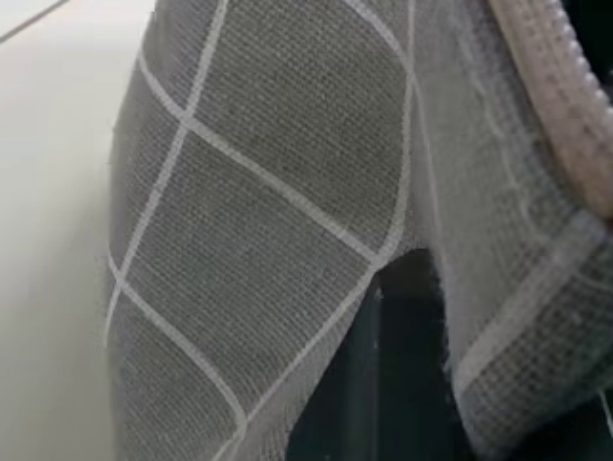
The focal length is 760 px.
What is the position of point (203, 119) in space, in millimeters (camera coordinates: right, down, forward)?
(-16, -17, 119)

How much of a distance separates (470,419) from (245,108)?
6.7cm

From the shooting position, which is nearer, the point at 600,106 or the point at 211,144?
the point at 600,106

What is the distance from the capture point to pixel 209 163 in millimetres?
119

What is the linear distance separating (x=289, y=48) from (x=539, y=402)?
0.066 metres

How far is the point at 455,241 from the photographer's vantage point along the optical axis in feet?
0.214

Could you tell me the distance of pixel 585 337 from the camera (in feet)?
0.178

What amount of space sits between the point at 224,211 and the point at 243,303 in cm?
1.4

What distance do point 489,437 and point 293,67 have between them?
2.50 inches

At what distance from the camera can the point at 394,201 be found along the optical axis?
0.317 ft

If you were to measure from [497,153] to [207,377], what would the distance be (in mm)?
77

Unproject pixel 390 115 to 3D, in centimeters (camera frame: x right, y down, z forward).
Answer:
(1.1, -1.5, 9.7)

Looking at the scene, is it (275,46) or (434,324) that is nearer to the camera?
(434,324)

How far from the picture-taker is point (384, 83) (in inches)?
3.78

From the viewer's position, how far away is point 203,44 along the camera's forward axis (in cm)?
11.7

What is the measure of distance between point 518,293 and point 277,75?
0.062 metres

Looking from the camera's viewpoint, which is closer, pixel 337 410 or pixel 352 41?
pixel 337 410

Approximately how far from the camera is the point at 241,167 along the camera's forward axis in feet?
0.378

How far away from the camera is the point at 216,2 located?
0.378 feet

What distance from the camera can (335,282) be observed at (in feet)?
0.339

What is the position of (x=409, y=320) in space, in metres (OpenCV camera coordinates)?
(0.009, 0.008, 0.068)
